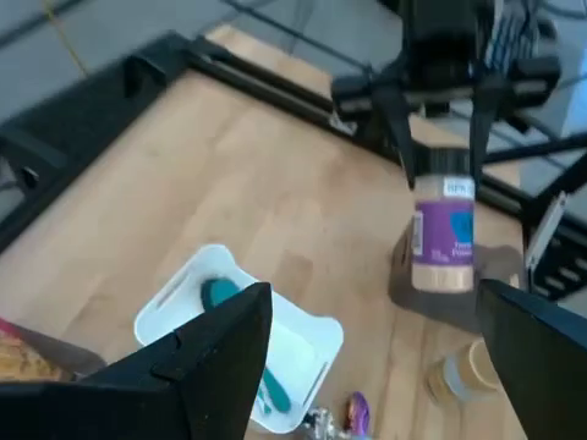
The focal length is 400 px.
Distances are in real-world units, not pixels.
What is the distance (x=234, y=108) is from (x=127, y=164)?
0.221 metres

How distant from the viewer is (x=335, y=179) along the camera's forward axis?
0.700 metres

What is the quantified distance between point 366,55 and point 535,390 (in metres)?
2.773

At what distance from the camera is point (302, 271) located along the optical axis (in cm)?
57.9

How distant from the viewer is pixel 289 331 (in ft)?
1.700

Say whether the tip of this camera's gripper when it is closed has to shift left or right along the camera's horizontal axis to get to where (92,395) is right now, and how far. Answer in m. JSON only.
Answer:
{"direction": "left", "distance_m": 0.043}

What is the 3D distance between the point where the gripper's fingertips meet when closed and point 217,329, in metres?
0.047

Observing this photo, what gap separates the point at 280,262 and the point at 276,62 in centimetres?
46.5

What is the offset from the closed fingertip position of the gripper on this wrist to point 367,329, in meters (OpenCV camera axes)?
(0.083, 0.134, 0.442)

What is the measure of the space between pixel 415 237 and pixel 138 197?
0.418m

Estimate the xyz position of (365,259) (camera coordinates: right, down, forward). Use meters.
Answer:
(0.114, 0.063, 0.619)

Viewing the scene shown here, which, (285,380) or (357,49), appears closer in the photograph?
(285,380)

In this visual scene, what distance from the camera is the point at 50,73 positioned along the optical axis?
1.803 meters

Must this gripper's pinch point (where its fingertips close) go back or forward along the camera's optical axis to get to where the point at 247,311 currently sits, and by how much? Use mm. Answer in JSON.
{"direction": "back", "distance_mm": 21}

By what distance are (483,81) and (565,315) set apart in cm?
28.7

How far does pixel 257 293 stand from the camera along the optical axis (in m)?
0.096

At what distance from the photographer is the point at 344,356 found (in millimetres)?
520

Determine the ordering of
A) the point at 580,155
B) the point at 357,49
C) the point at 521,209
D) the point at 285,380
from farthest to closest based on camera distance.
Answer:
the point at 357,49 > the point at 521,209 > the point at 580,155 > the point at 285,380

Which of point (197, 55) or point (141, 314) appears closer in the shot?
point (141, 314)

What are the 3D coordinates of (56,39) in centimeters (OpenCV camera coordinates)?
(-107.4, -82.6, 193.4)

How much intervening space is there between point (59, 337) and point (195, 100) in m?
0.437

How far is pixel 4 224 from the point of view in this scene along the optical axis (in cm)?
50.0

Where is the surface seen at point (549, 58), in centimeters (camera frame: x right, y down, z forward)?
(19.9, -12.6, 28.7)

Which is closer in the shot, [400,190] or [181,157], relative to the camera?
[181,157]

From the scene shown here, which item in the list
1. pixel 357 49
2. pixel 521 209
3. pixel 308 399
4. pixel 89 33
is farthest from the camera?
pixel 357 49

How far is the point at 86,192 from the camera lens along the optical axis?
567 millimetres

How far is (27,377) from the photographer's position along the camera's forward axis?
0.374 m
